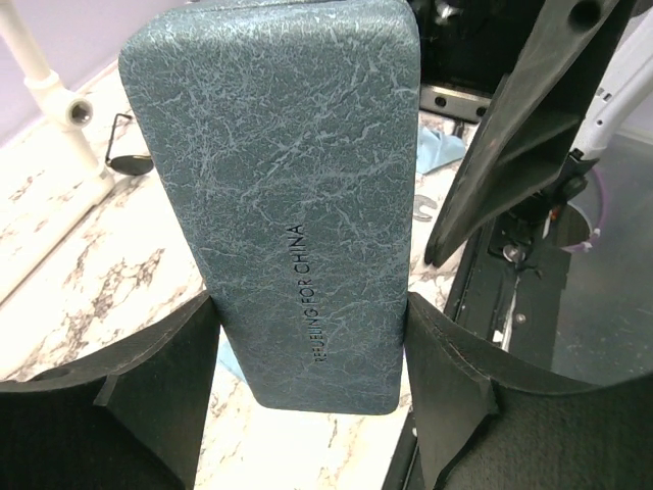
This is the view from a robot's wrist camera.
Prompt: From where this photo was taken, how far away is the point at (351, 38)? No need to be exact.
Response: Close to 3 inches.

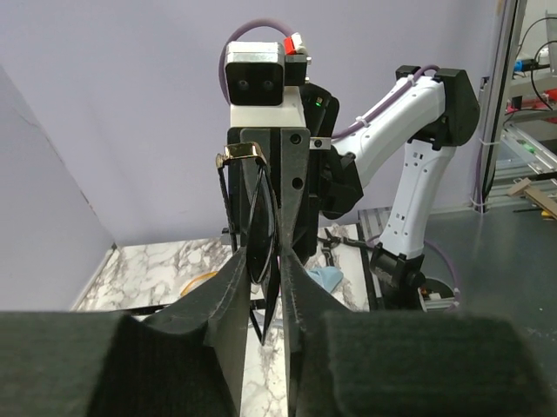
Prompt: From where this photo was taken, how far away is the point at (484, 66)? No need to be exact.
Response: Close to 27 inches.

